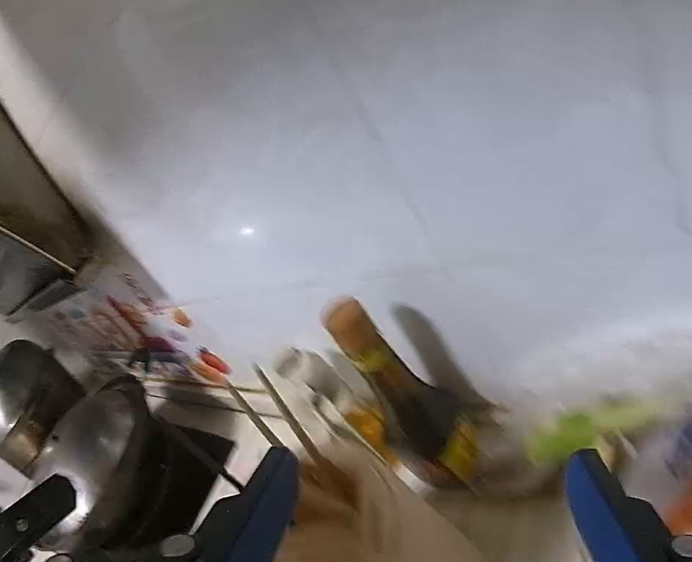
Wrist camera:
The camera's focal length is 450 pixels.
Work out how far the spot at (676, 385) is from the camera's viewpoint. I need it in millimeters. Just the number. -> 225
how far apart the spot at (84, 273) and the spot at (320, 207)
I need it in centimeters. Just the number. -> 33.8
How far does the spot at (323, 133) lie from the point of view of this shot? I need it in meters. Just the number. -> 0.239
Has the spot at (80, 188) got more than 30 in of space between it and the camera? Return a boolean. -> false
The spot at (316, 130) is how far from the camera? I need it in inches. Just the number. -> 9.5
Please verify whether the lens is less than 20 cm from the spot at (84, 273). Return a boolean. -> false
